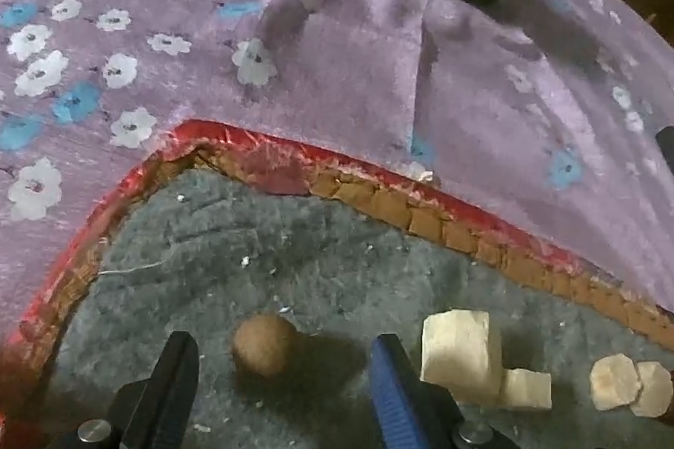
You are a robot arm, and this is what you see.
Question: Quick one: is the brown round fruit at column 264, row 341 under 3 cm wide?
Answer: Yes

